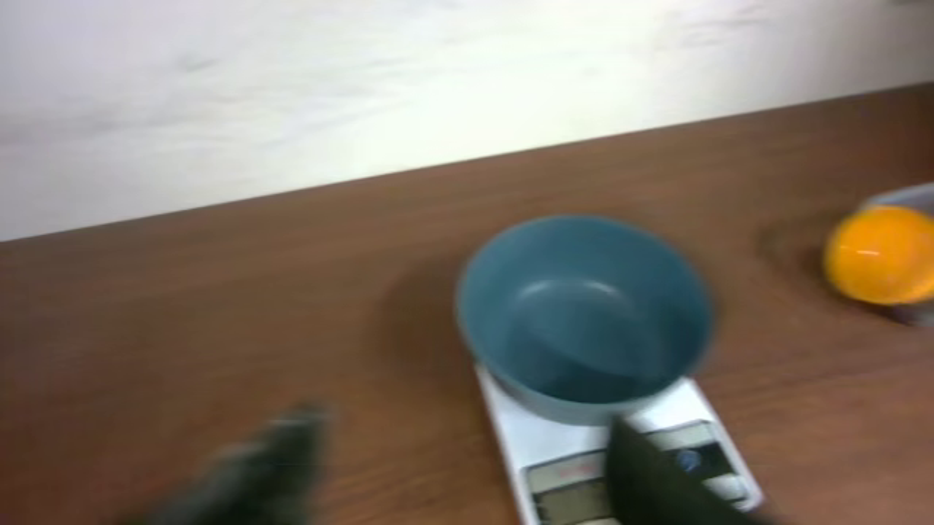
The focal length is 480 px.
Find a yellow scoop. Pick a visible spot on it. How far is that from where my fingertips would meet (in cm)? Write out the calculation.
Where the fingertips would meet: at (462, 430), depth ≈ 9.5 cm
Yellow scoop: at (880, 245), depth ≈ 31.5 cm
Forward = object depth − fingertip depth = 31.5 − 9.5 = 22.0 cm
Right of the fingertips ≈ 27.9 cm
Down from the fingertips ≈ -4.6 cm
Total distance = √(forward² + right² + down²) = √(22.0² + 27.9² + (-4.6)²) = 35.8 cm
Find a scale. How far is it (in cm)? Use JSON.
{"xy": [552, 451], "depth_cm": 33.1}
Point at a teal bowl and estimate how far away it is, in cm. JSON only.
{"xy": [585, 306], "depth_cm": 39.9}
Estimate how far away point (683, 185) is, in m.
0.580
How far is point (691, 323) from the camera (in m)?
0.327
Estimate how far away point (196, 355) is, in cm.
43.6
